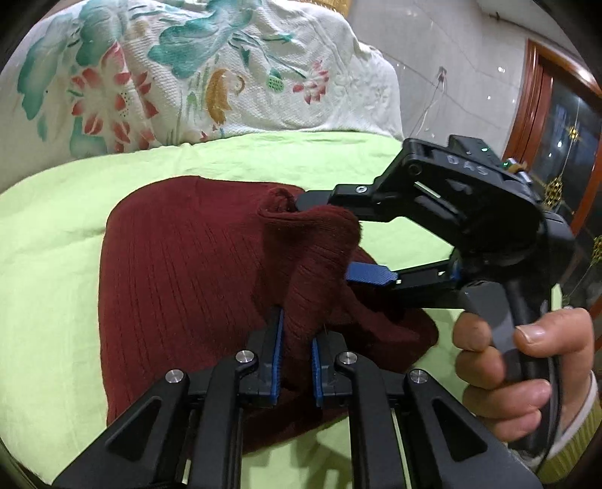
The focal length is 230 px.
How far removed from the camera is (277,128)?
48.2 cm

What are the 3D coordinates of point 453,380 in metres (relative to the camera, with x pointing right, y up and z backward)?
(0.139, -0.113, -0.149)

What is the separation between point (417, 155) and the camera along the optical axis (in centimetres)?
7.8

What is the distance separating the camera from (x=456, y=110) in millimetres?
1043

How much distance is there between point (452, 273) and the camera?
0.414 ft

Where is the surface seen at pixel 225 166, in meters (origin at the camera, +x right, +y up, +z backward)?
(-0.112, 0.135, -0.334)

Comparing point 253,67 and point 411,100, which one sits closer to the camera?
point 253,67

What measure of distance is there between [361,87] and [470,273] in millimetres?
680

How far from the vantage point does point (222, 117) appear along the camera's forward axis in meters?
0.402

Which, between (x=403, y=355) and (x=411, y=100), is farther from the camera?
(x=411, y=100)

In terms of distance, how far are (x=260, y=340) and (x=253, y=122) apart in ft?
1.608

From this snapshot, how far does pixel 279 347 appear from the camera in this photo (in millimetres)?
84

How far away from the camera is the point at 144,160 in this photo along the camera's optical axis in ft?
1.040

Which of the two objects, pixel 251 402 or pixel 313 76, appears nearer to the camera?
pixel 251 402

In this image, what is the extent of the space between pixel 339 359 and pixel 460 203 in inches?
3.31

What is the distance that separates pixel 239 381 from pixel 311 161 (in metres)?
0.406

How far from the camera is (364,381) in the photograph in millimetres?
64

